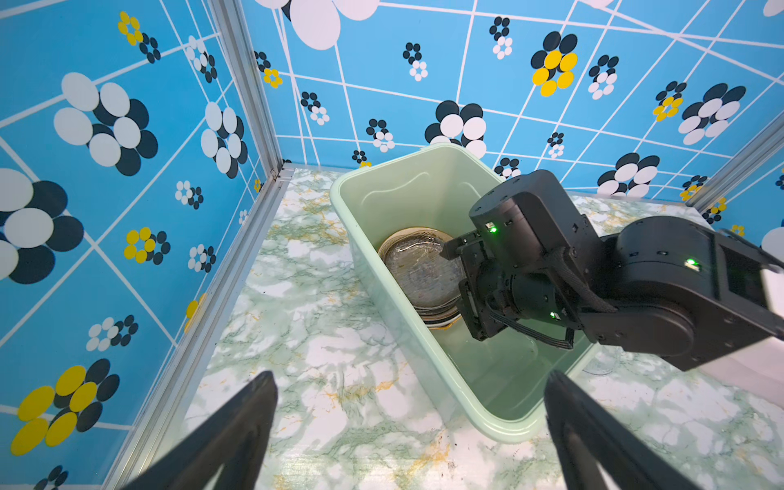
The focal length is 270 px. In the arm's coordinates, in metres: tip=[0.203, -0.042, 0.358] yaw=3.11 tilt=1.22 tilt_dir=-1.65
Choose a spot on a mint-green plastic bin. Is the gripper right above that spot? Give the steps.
Mint-green plastic bin: at (447, 172)
Going straight down, the gripper lands at: (371, 469)
Offset right in the image ≈ 0.102 m
Offset up in the image ≈ 0.387 m
Image right, in the arm's axes = (cos(yaw), sin(yaw)) = (cos(3.11), sin(3.11)) = (-1.000, 0.032)
Image up, in the arm's axes = (-sin(yaw), cos(yaw)) = (-0.032, -1.000)
Move = offset right × image right + offset up × image up = 0.102 × (-1.000, 0.032) + 0.387 × (-0.032, -1.000) = (-0.114, -0.384) m
New position = tip + move = (0.203, -0.042) + (-0.114, -0.384) = (0.089, -0.426) m
Distance to move = √((-0.114)² + (-0.384)²) = 0.401 m
Lined up (within 0.02 m)? 0.401 ≥ 0.02, so no
